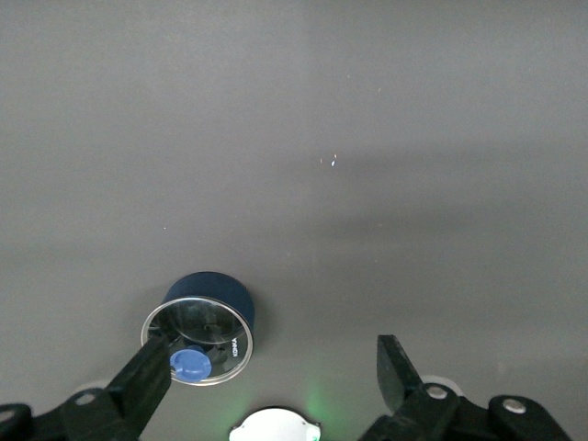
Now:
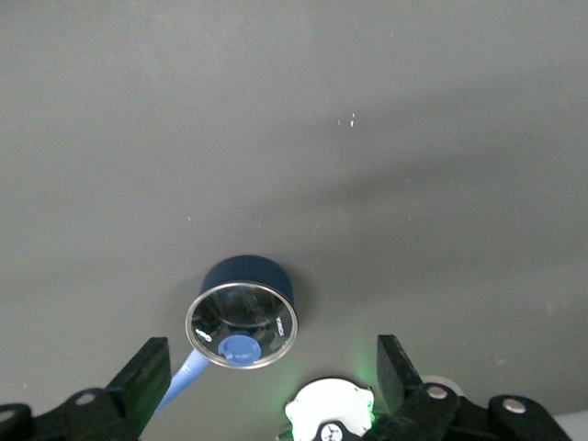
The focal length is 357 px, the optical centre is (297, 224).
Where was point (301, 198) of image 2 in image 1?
[276, 226]
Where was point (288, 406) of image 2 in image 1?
[233, 431]
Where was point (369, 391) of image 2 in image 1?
[317, 427]
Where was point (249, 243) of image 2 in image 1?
[219, 260]
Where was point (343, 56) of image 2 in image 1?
[332, 101]
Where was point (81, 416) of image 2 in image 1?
on the gripper
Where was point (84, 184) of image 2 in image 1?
[68, 179]
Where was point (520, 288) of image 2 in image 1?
[474, 343]
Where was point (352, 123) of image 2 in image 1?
[333, 163]
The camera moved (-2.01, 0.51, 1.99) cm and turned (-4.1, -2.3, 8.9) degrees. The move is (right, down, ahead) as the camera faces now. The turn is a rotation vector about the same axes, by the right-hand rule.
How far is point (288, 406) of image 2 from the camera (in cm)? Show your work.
Same point in image 1: (233, 431)
Lens distortion: small
Corrected for the turn = (233, 431) rotated by (4.1, 2.3, -8.9) degrees = (279, 403)
Parallax in x = 279 − 288 = -9 px, too small to triangulate
Estimated depth ≈ 74.8 cm
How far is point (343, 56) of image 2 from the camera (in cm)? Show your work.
Same point in image 1: (332, 101)
Lens distortion: small
Corrected for the turn = (332, 101) rotated by (4.1, 2.3, -8.9) degrees = (326, 66)
Parallax in x = 326 − 343 = -17 px
Pixels from centre = 326 − 297 = 29 px
Depth = (focal length × move right − pixels from centre × move ahead) ÷ parallax = (357 × (-2.01) − 29 × 1.99) ÷ (-17) = (-717.57 − 57.71) ÷ (-17) = -775.28 ÷ (-17) = 45.6 cm
